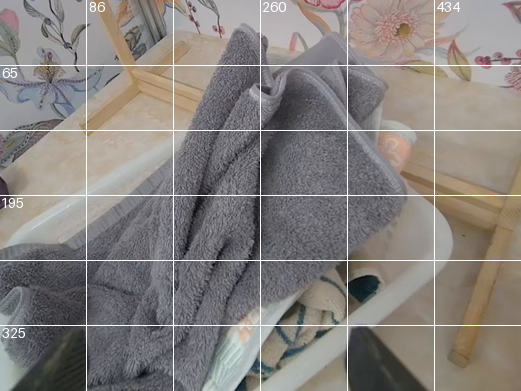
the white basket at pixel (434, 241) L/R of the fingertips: right
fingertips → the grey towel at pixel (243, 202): 7 in
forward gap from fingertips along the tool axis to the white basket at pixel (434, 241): 6 in
